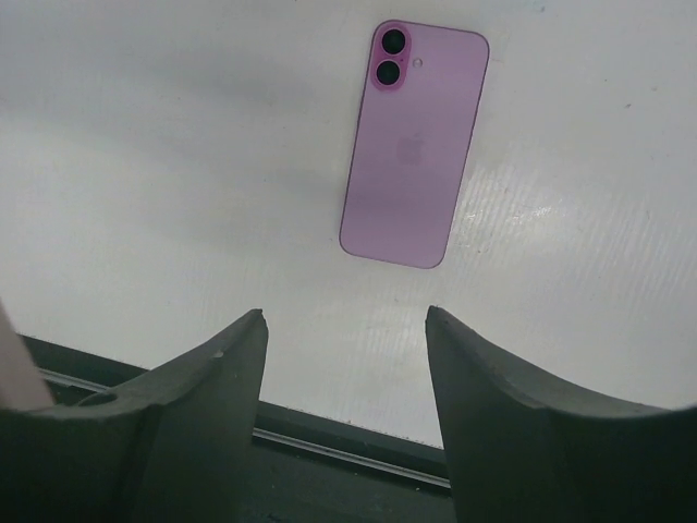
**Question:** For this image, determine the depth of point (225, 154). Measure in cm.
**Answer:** 29

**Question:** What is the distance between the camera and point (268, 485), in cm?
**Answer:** 33

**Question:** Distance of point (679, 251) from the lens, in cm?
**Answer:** 27

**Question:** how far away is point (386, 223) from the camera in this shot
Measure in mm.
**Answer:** 280

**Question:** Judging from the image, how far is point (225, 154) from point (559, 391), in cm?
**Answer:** 26

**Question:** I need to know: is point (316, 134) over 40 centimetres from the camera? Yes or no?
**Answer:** no

